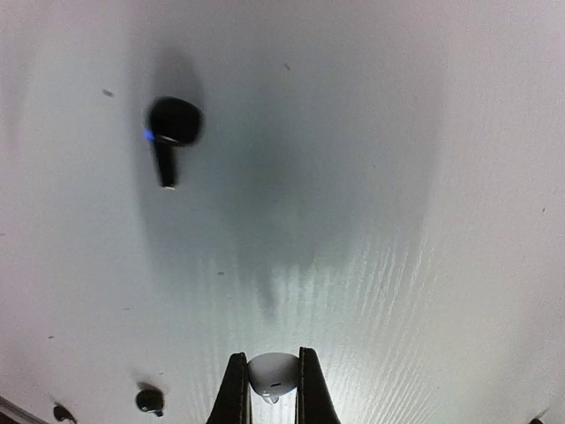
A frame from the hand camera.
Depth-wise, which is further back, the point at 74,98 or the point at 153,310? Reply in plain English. The point at 153,310 is the farther one.
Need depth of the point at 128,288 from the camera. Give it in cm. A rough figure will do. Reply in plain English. 13cm from the camera.
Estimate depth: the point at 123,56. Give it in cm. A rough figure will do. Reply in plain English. It's about 9cm away.
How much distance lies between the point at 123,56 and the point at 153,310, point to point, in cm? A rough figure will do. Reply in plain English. Roughly 11cm.
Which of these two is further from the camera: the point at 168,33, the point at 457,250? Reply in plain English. the point at 457,250
